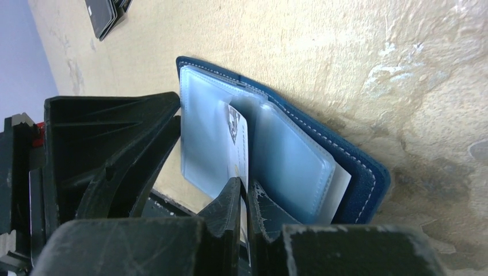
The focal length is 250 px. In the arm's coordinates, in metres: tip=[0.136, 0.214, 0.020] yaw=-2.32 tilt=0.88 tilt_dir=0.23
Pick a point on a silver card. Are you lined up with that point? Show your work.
Silver card: at (239, 144)
Where the gripper would land if lowered straight down: (265, 175)
Error right in the image ≈ -0.002 m
Error up in the image ≈ 0.027 m
Image right, in the arm's axes = (cos(yaw), sin(yaw)) = (cos(-2.32), sin(-2.32)) = (-0.681, -0.732)
Image up, in the arm's axes = (-sin(yaw), cos(yaw)) = (0.732, -0.681)
Move = error right · image right + error up · image up = -0.002 · (-0.681, -0.732) + 0.027 · (0.732, -0.681) = (0.021, -0.017) m
New position = tip + move = (0.136, 0.214) + (0.021, -0.017) = (0.157, 0.197) m
Distance to move = √(0.021² + (-0.017)²) = 0.027 m
Lined up (within 0.02 m)? 0.027 ≥ 0.02, so no
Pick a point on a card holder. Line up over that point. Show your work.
Card holder: at (362, 178)
Where the gripper would land if lowered straight down: (265, 175)
Error right in the image ≈ 0.060 m
Error up in the image ≈ 0.023 m
Image right, in the arm's axes = (cos(yaw), sin(yaw)) = (cos(-2.32), sin(-2.32)) = (-0.681, -0.732)
Image up, in the arm's axes = (-sin(yaw), cos(yaw)) = (0.732, -0.681)
Move = error right · image right + error up · image up = 0.060 · (-0.681, -0.732) + 0.023 · (0.732, -0.681) = (-0.024, -0.060) m
New position = tip + move = (0.136, 0.214) + (-0.024, -0.060) = (0.112, 0.154) m
Distance to move = √((-0.024)² + (-0.060)²) = 0.065 m
Already lined up (within 0.02 m)? 0.065 ≥ 0.02, so no
